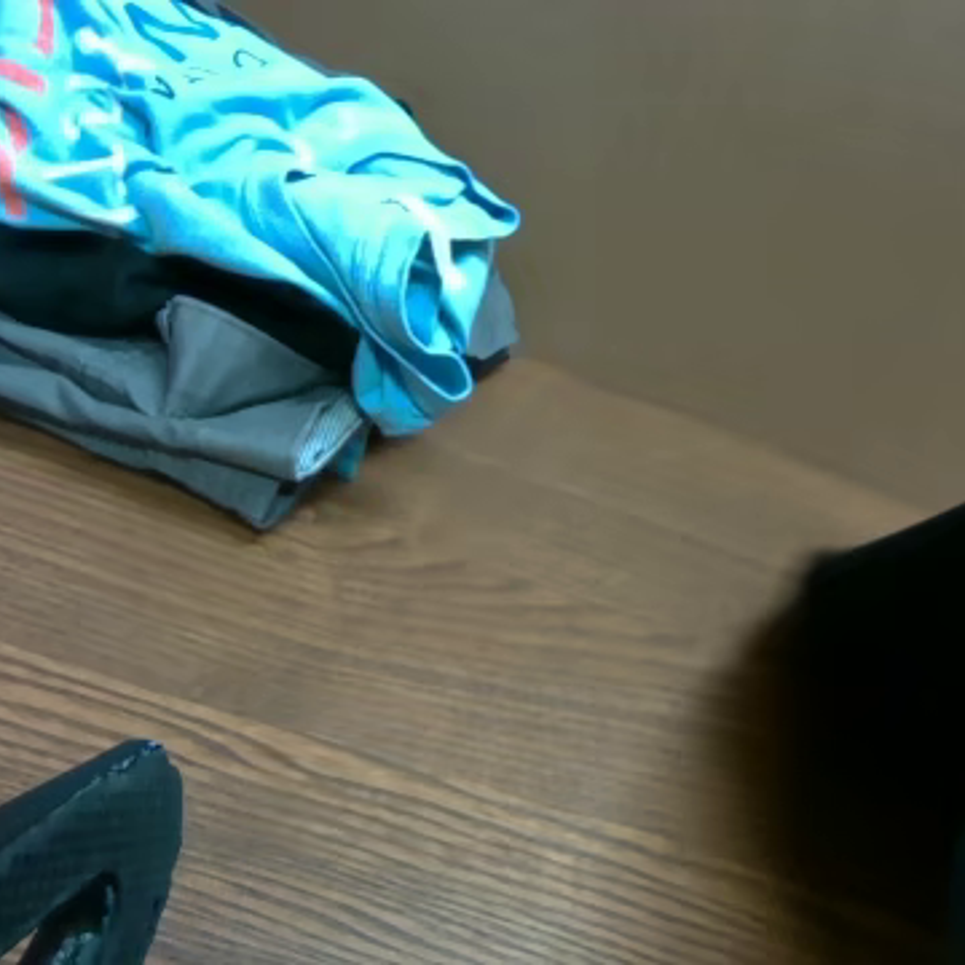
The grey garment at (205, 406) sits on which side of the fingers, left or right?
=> left
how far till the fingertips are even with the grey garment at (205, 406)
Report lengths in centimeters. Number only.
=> 25.0
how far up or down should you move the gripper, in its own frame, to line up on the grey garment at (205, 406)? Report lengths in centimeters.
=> down 5.1
